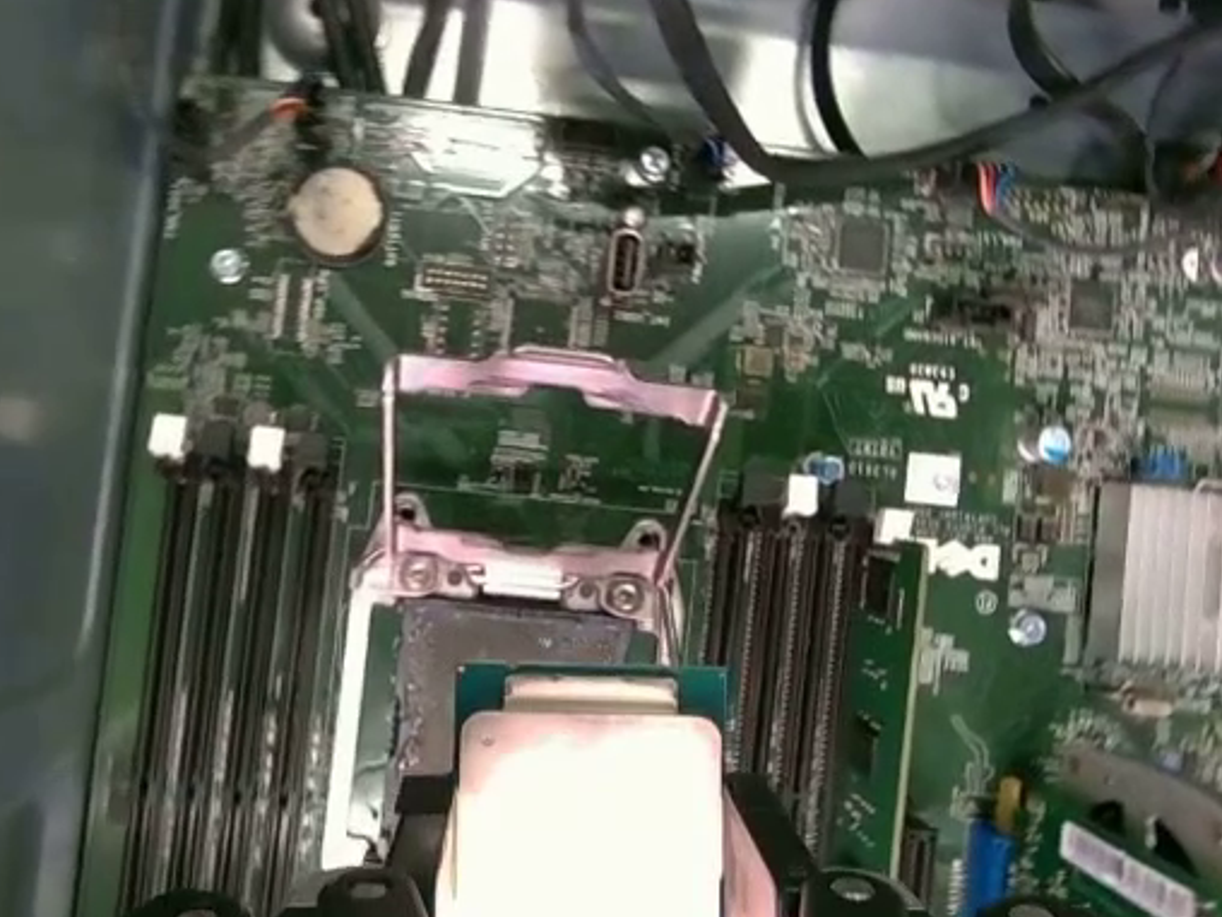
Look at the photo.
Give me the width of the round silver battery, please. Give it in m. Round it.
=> 0.02 m
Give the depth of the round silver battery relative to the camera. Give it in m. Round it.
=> 0.21 m
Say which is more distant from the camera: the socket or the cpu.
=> The socket
